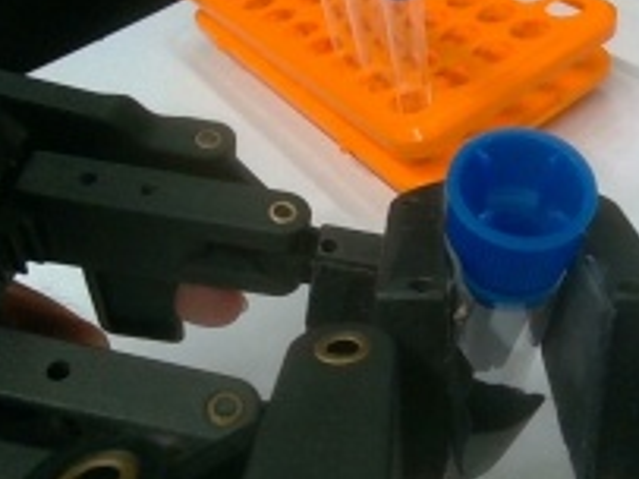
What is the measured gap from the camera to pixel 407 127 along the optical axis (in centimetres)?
26.4

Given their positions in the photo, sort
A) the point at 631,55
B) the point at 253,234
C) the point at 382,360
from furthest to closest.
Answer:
the point at 631,55 → the point at 253,234 → the point at 382,360

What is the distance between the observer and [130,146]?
135 millimetres

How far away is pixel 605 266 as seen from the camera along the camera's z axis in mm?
76

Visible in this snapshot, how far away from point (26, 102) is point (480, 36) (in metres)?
0.211

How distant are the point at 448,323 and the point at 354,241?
0.055m

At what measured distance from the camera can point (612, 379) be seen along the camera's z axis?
7.4 cm

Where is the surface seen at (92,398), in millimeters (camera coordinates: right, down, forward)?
(-30, 21, 100)

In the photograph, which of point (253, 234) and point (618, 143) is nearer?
point (253, 234)

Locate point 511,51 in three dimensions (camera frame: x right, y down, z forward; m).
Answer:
(0.081, -0.080, 0.279)

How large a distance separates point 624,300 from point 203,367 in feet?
0.741

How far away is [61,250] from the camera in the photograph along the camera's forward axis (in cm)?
13.8

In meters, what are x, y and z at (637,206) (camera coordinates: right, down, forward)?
(0.130, -0.013, 0.264)

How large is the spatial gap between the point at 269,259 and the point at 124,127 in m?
0.037

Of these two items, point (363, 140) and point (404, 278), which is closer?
point (404, 278)

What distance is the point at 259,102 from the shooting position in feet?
1.271

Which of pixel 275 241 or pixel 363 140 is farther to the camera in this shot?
pixel 363 140

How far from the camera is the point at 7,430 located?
4.13 inches

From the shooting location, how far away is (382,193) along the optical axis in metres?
0.311

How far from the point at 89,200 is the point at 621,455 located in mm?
94

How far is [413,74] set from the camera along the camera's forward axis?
25.7 cm

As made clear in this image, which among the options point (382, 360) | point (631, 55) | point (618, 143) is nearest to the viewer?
point (382, 360)

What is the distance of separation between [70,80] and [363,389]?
1.441ft
